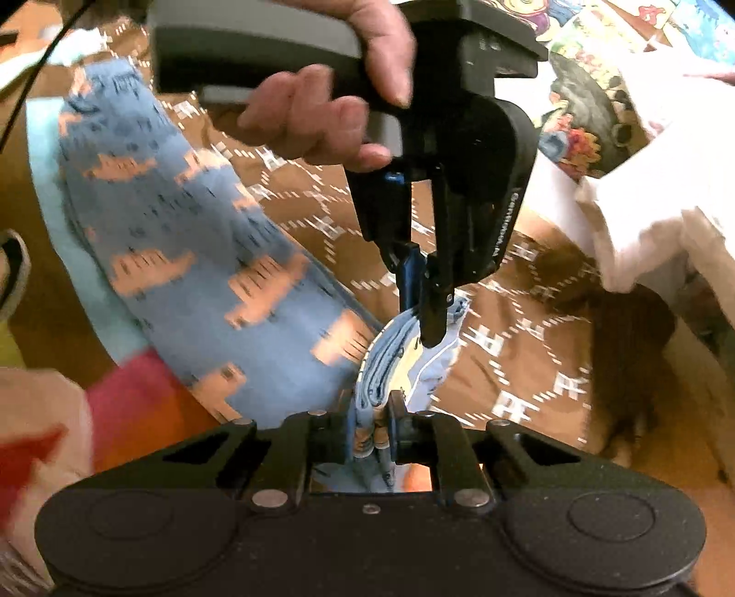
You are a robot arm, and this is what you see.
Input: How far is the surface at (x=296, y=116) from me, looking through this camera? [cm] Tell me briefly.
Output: Around 11 centimeters.
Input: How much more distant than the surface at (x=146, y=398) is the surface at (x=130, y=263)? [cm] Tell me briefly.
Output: About 6 centimeters.
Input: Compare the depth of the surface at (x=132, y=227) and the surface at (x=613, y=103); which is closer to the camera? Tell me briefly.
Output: The surface at (x=132, y=227) is closer.
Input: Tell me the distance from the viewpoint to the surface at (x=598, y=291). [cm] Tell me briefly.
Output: The camera is 37 centimeters from the surface at (x=598, y=291).
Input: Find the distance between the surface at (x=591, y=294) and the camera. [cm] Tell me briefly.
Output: Somewhere near 37 centimeters.
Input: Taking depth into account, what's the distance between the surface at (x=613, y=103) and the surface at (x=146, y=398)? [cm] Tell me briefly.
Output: Somewhere around 74 centimeters.
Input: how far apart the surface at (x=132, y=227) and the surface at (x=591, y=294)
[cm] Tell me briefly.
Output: Roughly 52 centimeters.
